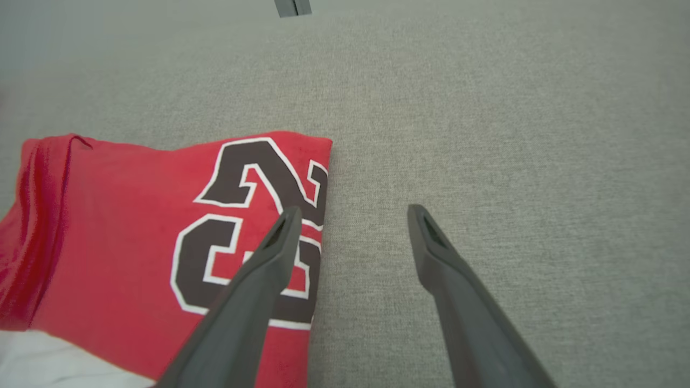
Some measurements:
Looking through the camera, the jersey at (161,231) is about 0.128m away.
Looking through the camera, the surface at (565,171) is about 0.160m away.
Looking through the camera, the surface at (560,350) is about 0.121m away.
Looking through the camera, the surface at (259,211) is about 0.129m away.
